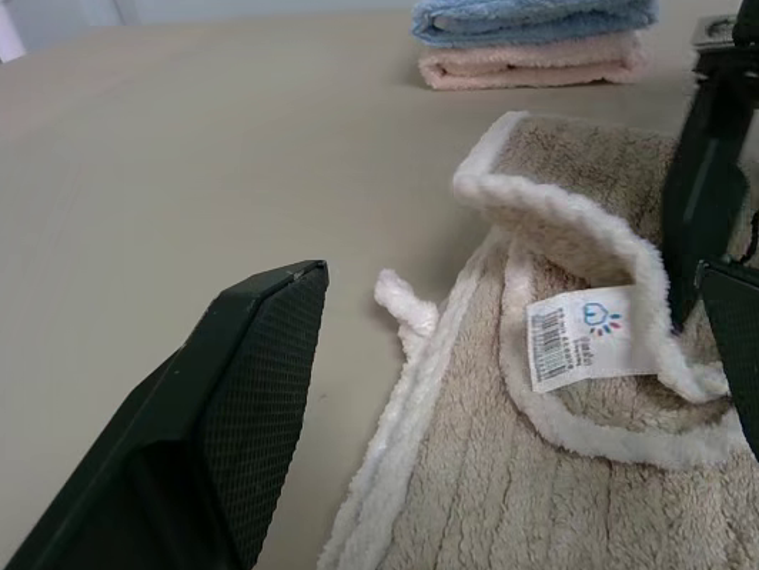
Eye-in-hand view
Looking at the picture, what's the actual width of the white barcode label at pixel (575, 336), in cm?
I'd estimate 2.7 cm.
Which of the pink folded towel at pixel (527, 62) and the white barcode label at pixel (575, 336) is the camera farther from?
It would be the pink folded towel.
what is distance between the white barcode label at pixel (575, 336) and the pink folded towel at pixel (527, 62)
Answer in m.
They're about 0.276 m apart.
